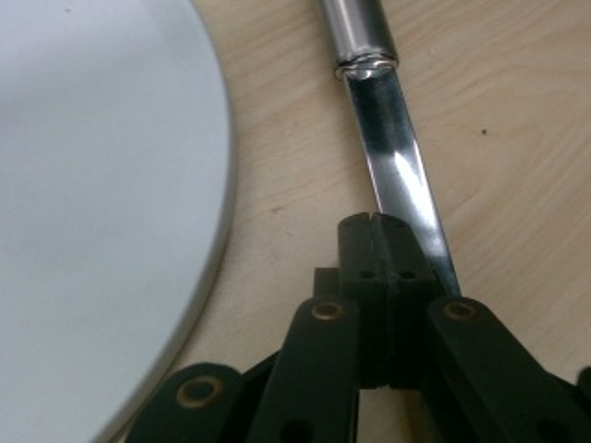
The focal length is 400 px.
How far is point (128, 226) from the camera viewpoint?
110 millimetres

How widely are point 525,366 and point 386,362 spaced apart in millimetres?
29

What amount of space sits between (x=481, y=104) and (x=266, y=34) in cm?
8.0

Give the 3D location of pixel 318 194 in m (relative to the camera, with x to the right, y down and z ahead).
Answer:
(0.008, -0.008, 0.126)

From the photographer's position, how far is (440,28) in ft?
0.475

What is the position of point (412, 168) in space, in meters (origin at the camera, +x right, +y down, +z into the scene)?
(0.029, -0.013, 0.096)

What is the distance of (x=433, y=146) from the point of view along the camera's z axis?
131mm

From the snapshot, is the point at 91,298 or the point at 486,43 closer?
the point at 91,298

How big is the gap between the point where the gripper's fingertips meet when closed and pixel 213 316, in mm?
47

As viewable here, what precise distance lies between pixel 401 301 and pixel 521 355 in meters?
0.023

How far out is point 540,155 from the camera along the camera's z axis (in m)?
0.132

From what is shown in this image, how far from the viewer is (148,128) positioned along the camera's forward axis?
117 millimetres

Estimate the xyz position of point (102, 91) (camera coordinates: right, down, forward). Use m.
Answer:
(-0.055, -0.037, 0.120)

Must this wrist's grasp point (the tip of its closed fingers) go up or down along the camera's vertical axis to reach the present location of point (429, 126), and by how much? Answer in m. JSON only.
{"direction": "up", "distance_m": 0.040}

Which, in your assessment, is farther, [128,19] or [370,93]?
[128,19]

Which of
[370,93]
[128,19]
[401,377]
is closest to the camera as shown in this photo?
[401,377]

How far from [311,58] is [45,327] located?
0.112 meters

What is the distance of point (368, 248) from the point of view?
87 millimetres

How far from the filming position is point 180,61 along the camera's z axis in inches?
4.86

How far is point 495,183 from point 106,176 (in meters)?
0.119

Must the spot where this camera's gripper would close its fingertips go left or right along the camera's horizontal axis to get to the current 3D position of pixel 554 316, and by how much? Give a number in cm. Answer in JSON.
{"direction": "right", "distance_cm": 6.0}

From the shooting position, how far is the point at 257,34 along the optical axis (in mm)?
141

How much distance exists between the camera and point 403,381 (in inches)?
3.14

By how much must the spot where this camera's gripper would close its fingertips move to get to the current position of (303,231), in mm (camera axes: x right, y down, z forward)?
(-18, -4, 10)

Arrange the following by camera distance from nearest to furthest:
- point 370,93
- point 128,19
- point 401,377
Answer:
1. point 401,377
2. point 370,93
3. point 128,19

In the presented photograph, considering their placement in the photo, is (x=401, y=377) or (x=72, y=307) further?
(x=72, y=307)

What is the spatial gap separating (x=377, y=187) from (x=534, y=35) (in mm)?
108
